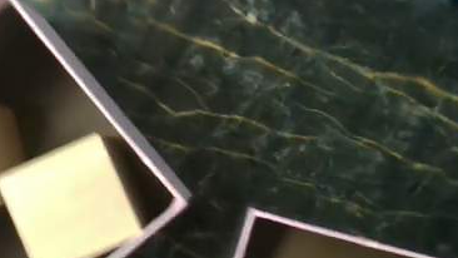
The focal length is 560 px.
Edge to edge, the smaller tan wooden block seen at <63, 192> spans 6 centimeters.
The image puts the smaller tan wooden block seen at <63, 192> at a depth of 30 centimeters.
